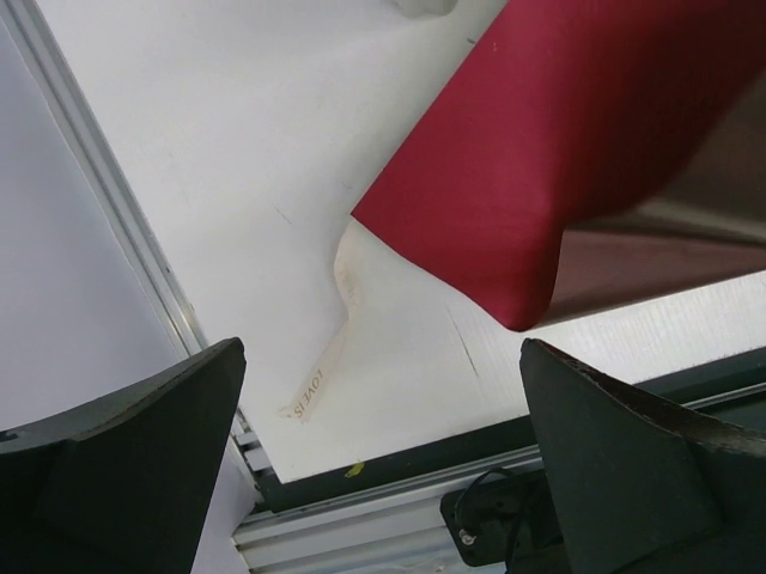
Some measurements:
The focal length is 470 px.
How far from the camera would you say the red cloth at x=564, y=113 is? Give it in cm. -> 30.2 centimetres
